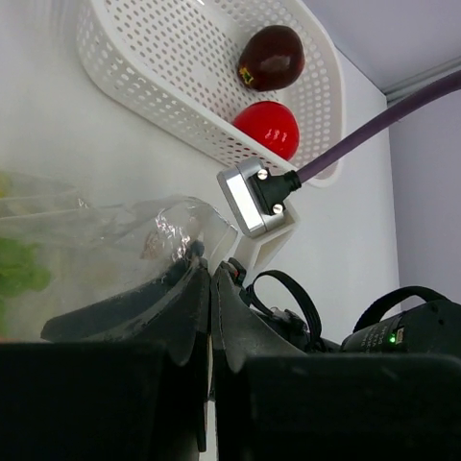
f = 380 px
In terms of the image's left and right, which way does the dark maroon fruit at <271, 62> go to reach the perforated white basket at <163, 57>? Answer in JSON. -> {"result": "left"}
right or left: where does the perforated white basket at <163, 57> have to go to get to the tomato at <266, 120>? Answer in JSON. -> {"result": "right"}
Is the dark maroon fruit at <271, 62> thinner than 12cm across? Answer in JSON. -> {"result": true}
